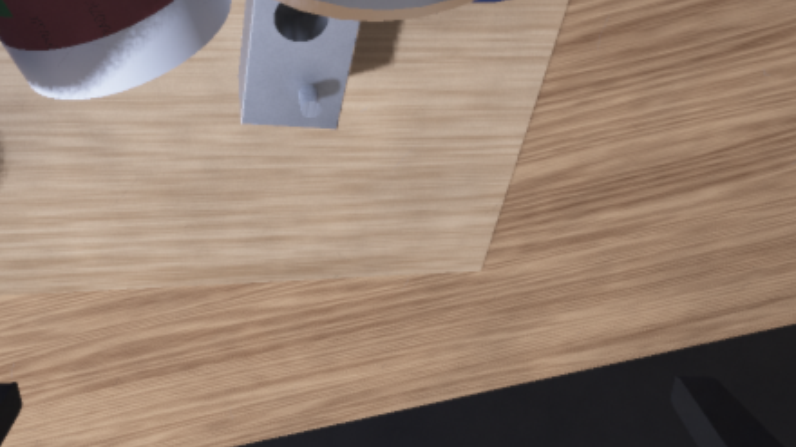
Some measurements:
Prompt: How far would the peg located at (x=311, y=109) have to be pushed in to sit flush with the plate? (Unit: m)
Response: about 0.009m

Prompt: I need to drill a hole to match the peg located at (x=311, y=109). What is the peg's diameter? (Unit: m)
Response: about 0.006m

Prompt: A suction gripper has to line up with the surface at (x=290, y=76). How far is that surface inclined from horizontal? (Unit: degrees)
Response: about 0°

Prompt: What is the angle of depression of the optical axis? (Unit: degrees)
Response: about 42°

